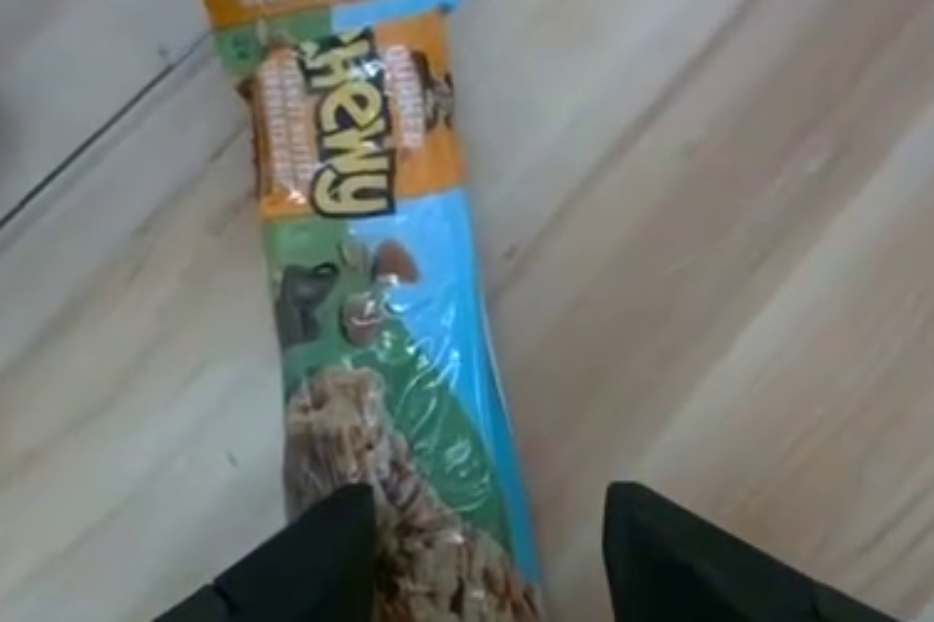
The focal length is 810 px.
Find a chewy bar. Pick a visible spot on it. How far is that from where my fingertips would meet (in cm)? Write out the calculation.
Where the fingertips would meet: at (496, 525), depth ≈ 11.0 cm
Chewy bar: at (330, 3), depth ≈ 12.3 cm
Ahead = object depth - fingertip depth = 12.3 - 11.0 = 1.3 cm
Right of the fingertips ≈ -2.4 cm
Down from the fingertips ≈ -7.8 cm
Straight-line distance = √(ahead² + right² + down²) = √(1.3² + (-2.4)² + (-7.8)²) = 8.3 cm
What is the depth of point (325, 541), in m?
0.085
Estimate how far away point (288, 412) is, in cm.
11.4
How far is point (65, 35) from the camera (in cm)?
14.2
